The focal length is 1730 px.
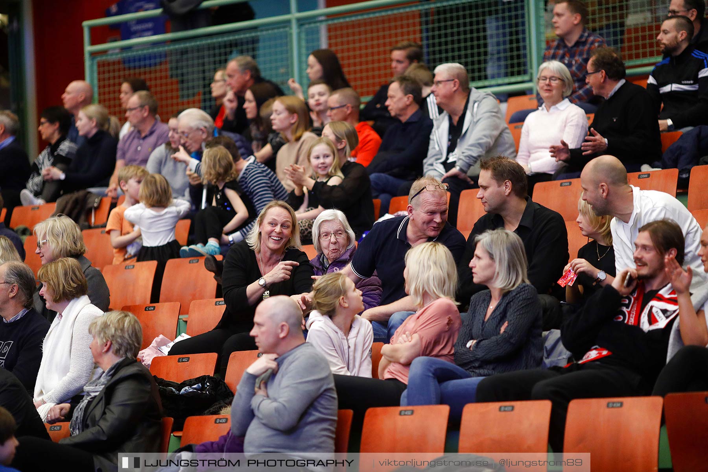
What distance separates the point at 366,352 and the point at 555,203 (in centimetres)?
312

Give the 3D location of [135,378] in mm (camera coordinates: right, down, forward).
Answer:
(-900, 589, 7109)

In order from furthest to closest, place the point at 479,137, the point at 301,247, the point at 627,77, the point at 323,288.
the point at 627,77, the point at 479,137, the point at 301,247, the point at 323,288

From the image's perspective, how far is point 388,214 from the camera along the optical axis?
36.0 ft

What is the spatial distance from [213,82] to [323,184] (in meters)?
5.54

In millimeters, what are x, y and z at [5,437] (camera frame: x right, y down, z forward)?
(-1227, 711, 6082)

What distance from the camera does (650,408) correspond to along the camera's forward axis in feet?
18.2

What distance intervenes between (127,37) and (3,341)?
943 centimetres

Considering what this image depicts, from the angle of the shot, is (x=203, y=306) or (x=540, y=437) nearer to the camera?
(x=540, y=437)

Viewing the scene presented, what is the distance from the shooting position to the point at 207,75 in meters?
16.5

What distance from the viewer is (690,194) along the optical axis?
9.27 metres

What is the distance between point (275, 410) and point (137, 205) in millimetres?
5772

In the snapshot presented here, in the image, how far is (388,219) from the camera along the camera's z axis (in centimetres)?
895

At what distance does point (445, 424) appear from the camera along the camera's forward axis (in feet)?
19.9

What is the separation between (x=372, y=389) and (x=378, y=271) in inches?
73.6

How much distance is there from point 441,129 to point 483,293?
4.75 meters

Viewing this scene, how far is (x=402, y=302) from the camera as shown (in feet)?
26.0

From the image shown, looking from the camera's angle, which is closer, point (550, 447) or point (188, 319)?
point (550, 447)

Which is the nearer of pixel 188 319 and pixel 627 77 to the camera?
pixel 188 319

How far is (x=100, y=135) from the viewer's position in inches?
588

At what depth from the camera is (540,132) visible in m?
11.1

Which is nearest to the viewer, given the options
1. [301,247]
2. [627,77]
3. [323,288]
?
[323,288]

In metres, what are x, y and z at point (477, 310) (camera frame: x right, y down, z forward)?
(0.50, 0.30, 6.99)
